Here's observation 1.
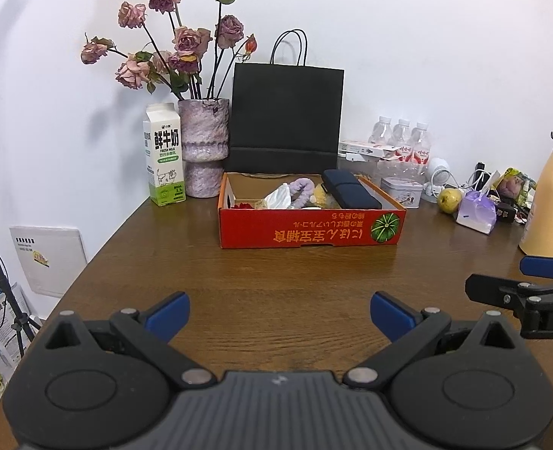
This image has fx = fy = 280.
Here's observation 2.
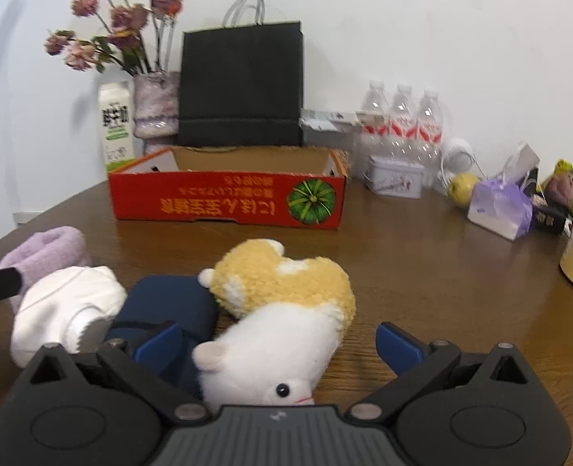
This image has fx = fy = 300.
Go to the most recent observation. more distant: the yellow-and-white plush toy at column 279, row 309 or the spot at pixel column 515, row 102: the spot at pixel column 515, row 102
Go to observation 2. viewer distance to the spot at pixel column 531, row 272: 299mm
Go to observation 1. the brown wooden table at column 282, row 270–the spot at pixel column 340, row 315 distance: 120mm
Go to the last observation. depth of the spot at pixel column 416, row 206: 498mm
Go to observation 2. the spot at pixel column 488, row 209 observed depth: 413mm
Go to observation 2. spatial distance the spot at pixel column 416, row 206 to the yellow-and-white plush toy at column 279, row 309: 425mm
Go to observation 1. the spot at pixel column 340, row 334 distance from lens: 300mm
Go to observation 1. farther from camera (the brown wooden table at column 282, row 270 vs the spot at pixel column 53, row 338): the brown wooden table at column 282, row 270
